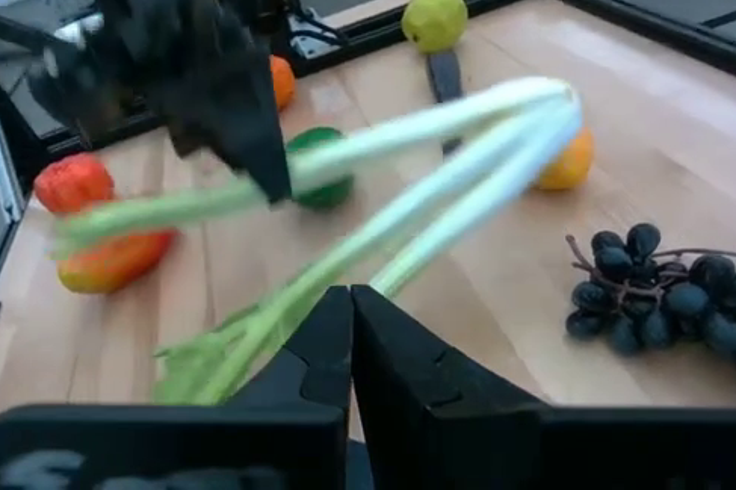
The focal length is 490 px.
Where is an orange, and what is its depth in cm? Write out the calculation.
Position in the image: (564, 174)
Opposite edges: (550, 190), (593, 143)
Apparent size = √((593 - 550)² + (190 - 143)²) = 64 px
Actual size ≈ 4.4 cm
Distance = focal length · actual size / apparent size = 490 · 4.4 / 64 = 33.7 cm
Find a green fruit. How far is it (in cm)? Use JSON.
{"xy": [437, 14], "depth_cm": 54.4}
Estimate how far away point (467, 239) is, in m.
0.365
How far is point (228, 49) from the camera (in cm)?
23.9
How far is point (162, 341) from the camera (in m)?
0.372
